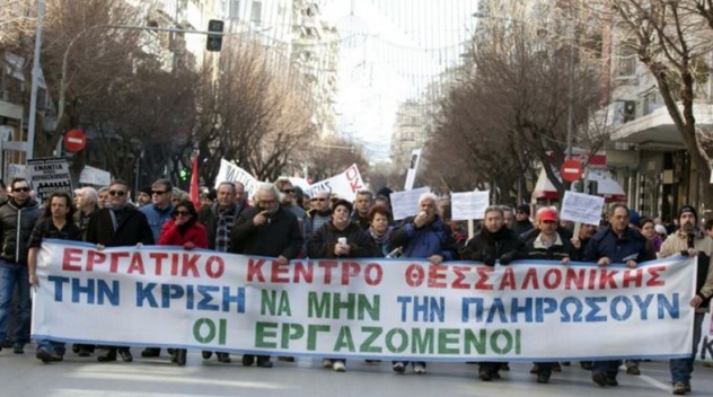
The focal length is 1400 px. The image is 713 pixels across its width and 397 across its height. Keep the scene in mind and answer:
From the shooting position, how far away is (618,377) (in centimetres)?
1370

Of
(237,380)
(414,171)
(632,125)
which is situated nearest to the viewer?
(237,380)

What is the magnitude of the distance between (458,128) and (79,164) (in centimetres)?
1478

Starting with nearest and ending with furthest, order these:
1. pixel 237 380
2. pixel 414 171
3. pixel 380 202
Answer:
pixel 237 380 → pixel 380 202 → pixel 414 171

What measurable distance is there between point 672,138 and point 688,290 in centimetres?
2937

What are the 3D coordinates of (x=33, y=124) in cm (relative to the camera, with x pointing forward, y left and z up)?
(3541, 819, 187)

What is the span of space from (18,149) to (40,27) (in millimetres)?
11717

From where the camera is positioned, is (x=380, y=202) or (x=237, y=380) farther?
(x=380, y=202)

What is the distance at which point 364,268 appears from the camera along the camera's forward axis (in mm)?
12609

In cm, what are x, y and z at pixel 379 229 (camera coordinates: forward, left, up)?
(1367, -23, -30)

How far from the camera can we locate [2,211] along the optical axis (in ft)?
42.7

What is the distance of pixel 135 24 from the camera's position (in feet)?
152

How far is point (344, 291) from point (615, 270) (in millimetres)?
2428

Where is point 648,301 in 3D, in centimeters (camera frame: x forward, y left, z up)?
(1243, -259, -92)

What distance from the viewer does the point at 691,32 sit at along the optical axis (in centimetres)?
2181

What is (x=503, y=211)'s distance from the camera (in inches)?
513

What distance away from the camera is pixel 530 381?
41.5 feet

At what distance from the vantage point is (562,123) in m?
47.7

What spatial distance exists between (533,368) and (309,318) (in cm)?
242

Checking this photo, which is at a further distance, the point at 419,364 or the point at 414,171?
the point at 414,171

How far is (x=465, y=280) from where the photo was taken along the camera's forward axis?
12.6 m

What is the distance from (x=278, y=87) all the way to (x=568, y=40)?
49.6 meters

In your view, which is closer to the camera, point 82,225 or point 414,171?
point 82,225
